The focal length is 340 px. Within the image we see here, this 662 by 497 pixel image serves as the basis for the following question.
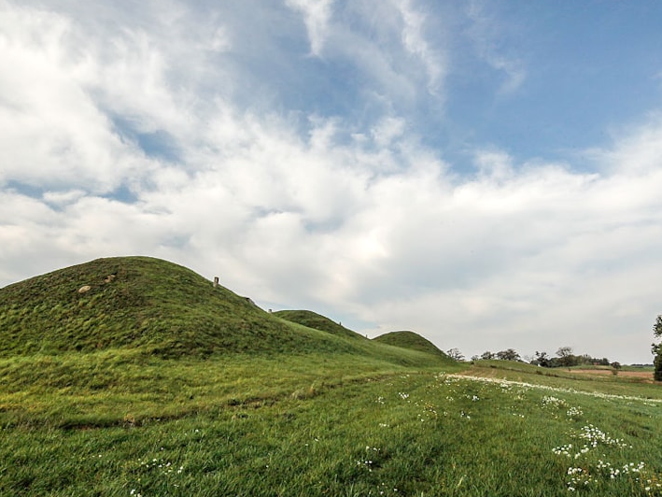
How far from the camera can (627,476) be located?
8060 millimetres

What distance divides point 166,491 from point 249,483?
5.32 ft

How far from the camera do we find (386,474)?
768 cm

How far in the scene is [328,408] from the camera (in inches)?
603

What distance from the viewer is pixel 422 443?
9801 millimetres

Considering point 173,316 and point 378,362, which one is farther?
point 378,362

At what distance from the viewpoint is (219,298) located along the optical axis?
169ft

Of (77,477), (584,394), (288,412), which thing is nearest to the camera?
(77,477)

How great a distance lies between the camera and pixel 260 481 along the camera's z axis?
684cm

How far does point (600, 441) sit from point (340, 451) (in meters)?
8.38

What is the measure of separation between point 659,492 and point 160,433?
12109mm

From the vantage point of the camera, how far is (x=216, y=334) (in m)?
35.6

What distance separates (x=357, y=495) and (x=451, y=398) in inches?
541

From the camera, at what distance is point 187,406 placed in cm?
1472

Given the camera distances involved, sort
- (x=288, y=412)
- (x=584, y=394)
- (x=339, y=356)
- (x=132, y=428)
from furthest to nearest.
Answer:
(x=339, y=356) > (x=584, y=394) > (x=288, y=412) > (x=132, y=428)

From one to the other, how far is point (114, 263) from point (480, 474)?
56022mm

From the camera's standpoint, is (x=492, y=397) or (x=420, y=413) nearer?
(x=420, y=413)

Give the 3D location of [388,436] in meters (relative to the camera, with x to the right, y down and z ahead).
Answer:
(1.59, 5.68, 10.27)

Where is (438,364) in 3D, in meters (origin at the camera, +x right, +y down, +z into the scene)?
(24.01, 27.84, 82.61)

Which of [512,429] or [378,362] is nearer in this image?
[512,429]

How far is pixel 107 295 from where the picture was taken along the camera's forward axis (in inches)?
1511

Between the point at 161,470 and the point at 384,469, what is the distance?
16.5 feet

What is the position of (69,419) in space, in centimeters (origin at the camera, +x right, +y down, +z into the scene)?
(-988, 653, 1129)
